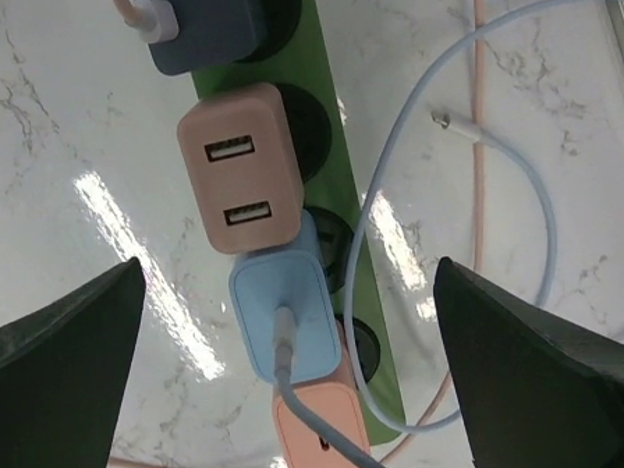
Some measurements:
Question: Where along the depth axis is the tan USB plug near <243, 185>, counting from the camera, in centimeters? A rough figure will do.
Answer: approx. 14 centimeters

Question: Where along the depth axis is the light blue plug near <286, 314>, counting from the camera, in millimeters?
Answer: approx. 156 millimeters

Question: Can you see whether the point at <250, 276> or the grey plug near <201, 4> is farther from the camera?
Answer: the point at <250, 276>

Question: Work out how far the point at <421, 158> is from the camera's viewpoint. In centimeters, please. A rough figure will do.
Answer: approx. 22 centimeters

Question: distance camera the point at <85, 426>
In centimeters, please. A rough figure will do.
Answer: approx. 11 centimeters

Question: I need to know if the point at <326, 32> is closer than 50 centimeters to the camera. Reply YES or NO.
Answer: YES

